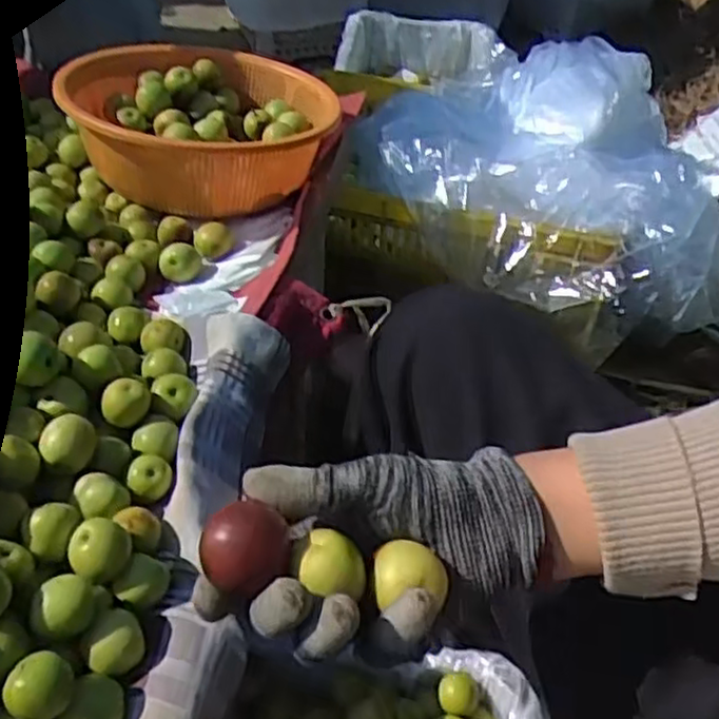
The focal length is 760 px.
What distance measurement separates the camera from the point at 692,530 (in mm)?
323

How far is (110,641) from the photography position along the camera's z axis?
1.346ft

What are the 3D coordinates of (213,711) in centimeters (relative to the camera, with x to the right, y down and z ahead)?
(-8.0, 19.2, 41.6)

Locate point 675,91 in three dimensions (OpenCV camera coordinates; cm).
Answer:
(85.9, -73.0, 207.5)

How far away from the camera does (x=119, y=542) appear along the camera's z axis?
44.4 centimetres

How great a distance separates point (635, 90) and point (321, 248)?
532 mm

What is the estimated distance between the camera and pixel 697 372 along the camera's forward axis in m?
1.123

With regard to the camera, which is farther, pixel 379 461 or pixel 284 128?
pixel 284 128

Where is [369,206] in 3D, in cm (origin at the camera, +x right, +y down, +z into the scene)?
(1.4, -20.9, 104.0)

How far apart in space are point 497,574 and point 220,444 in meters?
0.264

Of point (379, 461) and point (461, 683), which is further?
point (461, 683)

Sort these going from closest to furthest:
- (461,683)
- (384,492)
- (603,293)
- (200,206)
(384,492) → (461,683) → (200,206) → (603,293)

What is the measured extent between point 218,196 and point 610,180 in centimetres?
53.0

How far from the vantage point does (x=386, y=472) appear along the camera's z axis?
328mm

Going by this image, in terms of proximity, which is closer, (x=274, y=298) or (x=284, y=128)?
(x=274, y=298)

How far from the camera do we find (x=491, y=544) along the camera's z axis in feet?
1.088

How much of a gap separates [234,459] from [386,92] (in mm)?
924

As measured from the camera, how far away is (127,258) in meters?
0.675

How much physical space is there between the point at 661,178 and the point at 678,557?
2.401ft

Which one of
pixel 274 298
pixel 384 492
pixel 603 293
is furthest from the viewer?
pixel 603 293

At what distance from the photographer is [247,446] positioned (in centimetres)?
57.0

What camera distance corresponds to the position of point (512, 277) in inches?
38.40

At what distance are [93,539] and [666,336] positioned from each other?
0.893 meters
